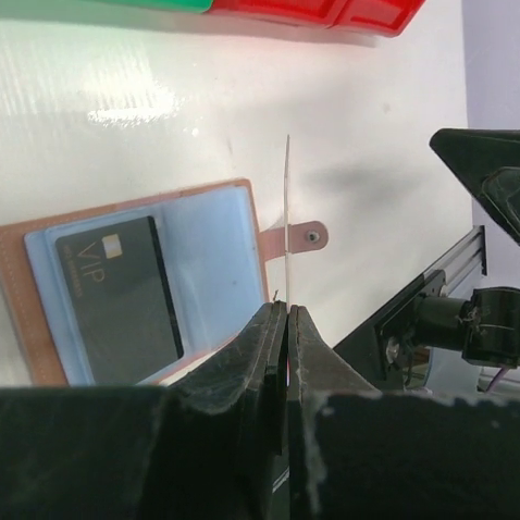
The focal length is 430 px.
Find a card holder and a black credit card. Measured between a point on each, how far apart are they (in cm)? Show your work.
Card holder: at (214, 252), depth ≈ 27.0 cm
Black credit card: at (113, 267), depth ≈ 21.8 cm
Offset in the image plane ≈ 4.2 cm
Depth offset = 27.0 - 21.8 = 5.2 cm
Total distance = √(offset in the image plane² + depth offset²) = √(4.2² + 5.2²) = 6.7 cm
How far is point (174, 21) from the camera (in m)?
0.246
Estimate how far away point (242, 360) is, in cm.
9.1
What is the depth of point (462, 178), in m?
0.268
